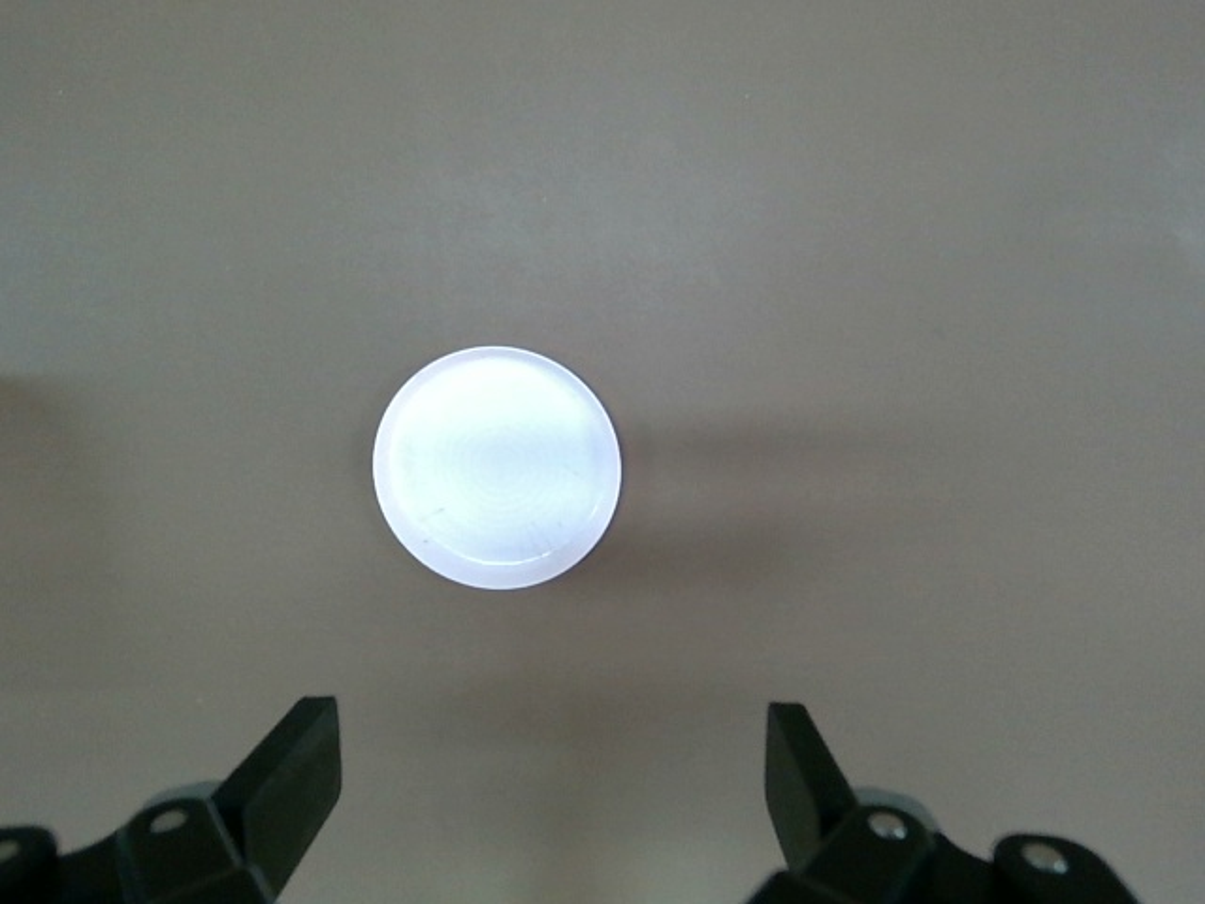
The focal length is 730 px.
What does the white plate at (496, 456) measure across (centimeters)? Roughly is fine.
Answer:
18
